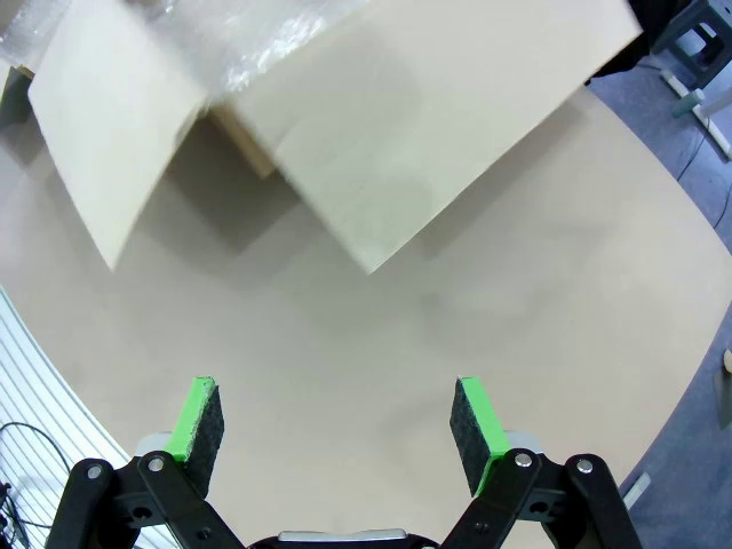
From the camera's point of view, which is nearer: the spot at pixel column 694, row 319 or the spot at pixel column 689, row 498?
=> spot at pixel column 694, row 319
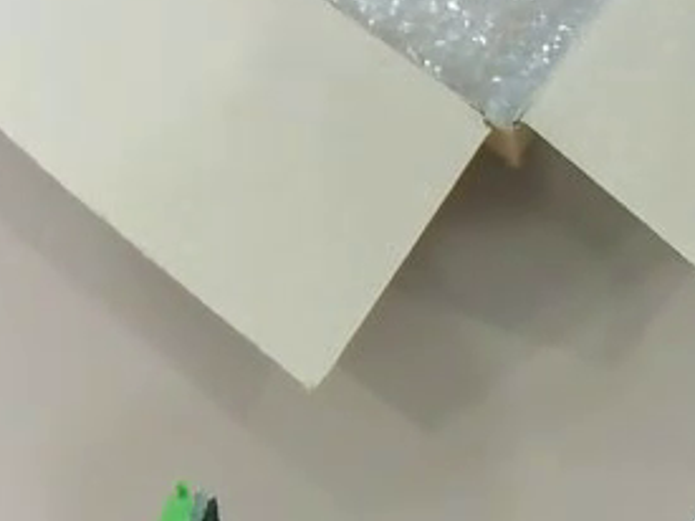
From the camera's point of view, which is nearer: the spot at pixel column 476, row 322 or the spot at pixel column 127, row 31?
=> spot at pixel column 127, row 31
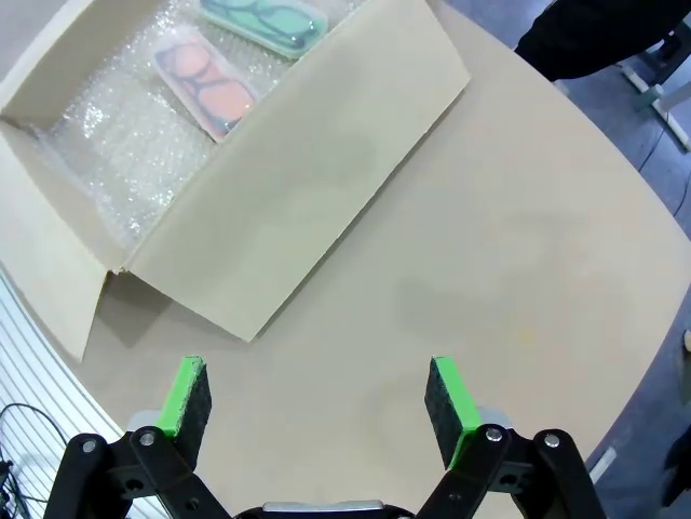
From the camera's point of view, which is nearer: the spot at pixel column 662, row 430 or the spot at pixel column 434, row 175?
=> spot at pixel column 434, row 175
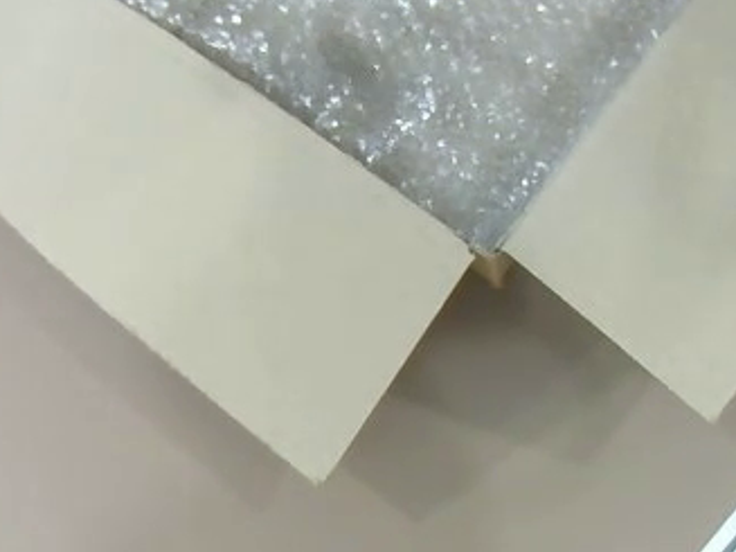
From the camera's point of view, which is nearer: the spot at pixel column 142, row 496 or the spot at pixel column 68, row 64?
=> spot at pixel column 68, row 64
